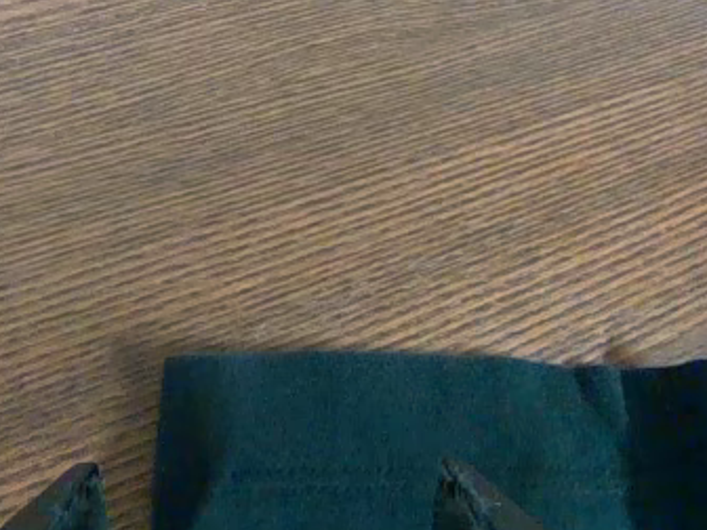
How big is the gap between the gripper tips and the garment at (636, 455)? No need to be exact. Reply in plain English. -> Straight-line range from the fingertips to the garment at (636, 455): 9 centimetres.
